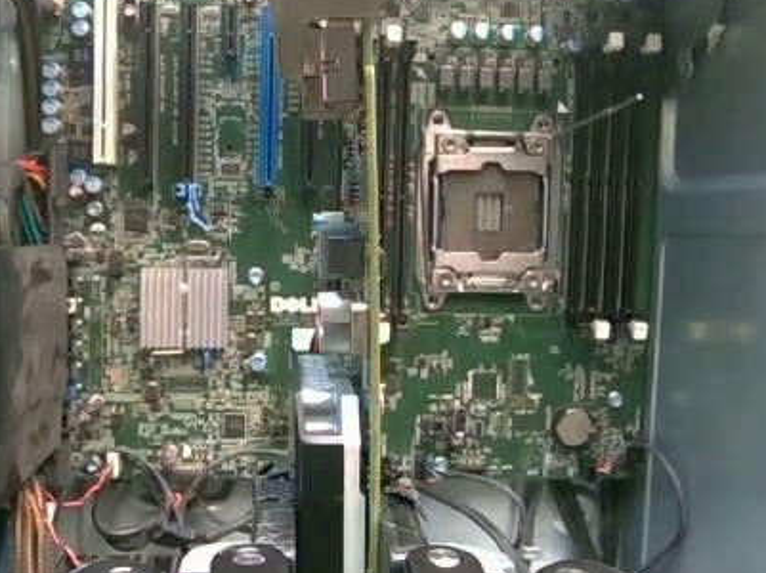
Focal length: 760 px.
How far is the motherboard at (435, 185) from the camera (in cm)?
39.0
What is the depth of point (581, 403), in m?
0.403
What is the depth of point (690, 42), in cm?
36.9
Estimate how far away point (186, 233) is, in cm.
38.4
